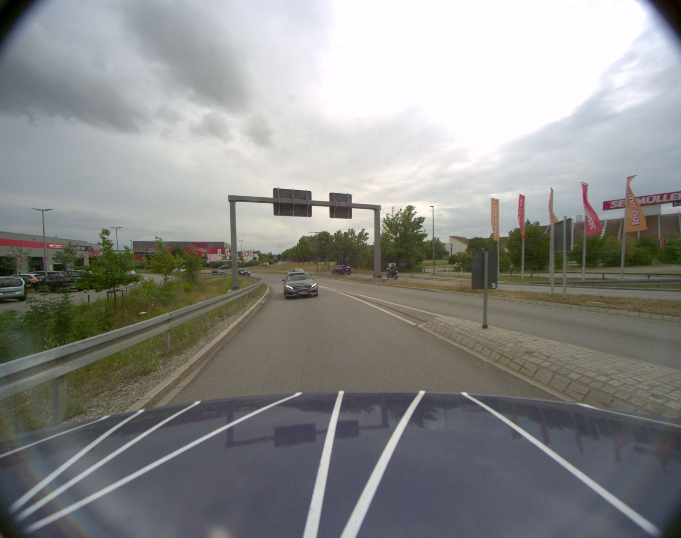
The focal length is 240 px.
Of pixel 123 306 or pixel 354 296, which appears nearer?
pixel 354 296

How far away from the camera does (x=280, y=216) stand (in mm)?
18579

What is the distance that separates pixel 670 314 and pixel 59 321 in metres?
16.2

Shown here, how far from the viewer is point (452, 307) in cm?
891

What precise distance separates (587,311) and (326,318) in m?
7.67

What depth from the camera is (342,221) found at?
2099cm

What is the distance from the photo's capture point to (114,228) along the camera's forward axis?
3599 cm

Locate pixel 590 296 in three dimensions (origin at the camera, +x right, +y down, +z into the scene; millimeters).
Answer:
(10780, 1074, 10370)

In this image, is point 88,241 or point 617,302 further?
point 88,241

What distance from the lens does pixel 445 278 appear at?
2271 cm

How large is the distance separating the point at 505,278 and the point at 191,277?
40192 mm

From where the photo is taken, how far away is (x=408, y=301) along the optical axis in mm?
10645

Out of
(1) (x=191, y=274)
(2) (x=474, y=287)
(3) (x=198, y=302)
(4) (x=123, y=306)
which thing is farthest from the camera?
(1) (x=191, y=274)

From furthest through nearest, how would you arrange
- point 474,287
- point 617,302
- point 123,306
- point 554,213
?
point 554,213
point 123,306
point 617,302
point 474,287

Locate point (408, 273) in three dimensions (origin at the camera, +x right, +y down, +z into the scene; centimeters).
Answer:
(928, 22, 3332)

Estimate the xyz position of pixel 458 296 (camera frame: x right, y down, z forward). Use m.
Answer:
(5.42, 1.13, 11.10)

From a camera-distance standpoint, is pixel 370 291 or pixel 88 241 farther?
pixel 88 241

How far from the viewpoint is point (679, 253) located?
24276mm

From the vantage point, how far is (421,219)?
3581 cm

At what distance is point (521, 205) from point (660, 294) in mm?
12766

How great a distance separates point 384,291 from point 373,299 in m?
3.19

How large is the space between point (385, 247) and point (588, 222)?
23388mm

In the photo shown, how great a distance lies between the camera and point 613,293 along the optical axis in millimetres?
11264
